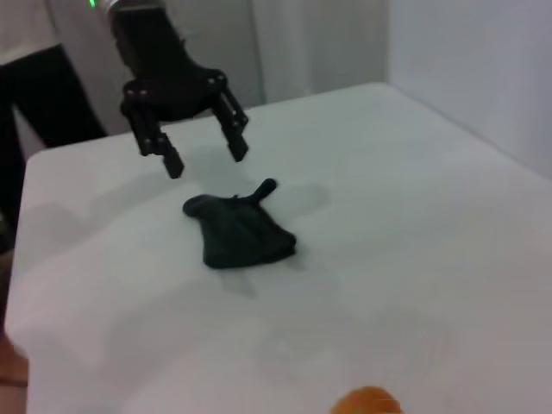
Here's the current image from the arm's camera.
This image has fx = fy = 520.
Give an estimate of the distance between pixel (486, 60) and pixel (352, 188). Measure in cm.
about 22.8cm
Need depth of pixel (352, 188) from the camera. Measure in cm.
about 61.3cm
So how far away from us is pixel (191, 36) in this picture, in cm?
about 177.9cm
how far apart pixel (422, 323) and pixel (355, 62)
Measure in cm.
about 92.5cm
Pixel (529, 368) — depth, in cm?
about 39.4cm
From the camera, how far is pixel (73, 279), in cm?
about 51.6cm
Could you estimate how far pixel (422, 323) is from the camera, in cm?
about 43.7cm
